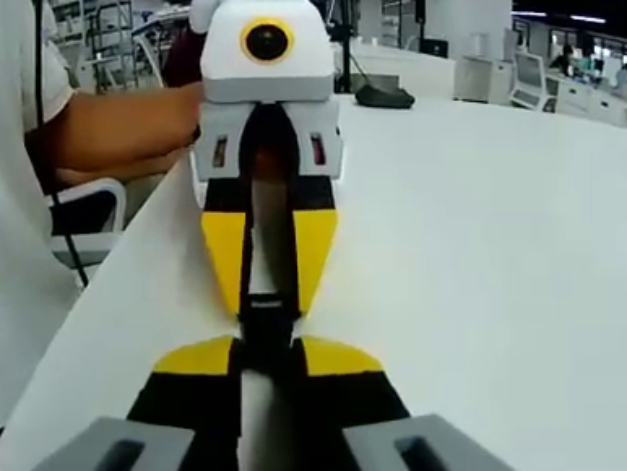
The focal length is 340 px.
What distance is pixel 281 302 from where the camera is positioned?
154mm

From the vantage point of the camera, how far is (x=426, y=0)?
14.280 feet

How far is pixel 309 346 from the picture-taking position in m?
0.108

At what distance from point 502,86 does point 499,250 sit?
3859 mm

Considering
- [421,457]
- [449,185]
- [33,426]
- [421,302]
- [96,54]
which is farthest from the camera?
[96,54]

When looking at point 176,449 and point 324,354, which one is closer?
point 176,449

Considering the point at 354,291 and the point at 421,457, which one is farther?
the point at 354,291

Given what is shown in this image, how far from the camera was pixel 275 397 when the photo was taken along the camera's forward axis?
116mm

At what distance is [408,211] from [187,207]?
15.6 centimetres

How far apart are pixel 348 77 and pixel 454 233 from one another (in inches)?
65.10

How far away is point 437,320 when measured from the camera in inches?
5.91

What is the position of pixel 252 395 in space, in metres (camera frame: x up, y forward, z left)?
(-0.060, 0.116, 0.021)

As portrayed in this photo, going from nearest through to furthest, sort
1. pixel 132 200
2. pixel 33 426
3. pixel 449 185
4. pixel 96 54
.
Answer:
pixel 33 426 → pixel 449 185 → pixel 132 200 → pixel 96 54

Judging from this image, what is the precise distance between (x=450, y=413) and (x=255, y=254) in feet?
0.420

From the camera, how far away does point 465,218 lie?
0.749ft

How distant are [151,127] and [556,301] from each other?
1.247ft

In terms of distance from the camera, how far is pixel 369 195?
0.255m

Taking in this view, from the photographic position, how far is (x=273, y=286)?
6.57 inches

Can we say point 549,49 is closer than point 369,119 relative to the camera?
No

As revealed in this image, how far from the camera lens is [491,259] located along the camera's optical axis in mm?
189

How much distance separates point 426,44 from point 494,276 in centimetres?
544.2

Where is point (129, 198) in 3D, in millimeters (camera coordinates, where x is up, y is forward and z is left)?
(72, 660, 394)

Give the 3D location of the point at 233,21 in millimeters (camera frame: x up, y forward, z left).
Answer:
(109, 148, 39)
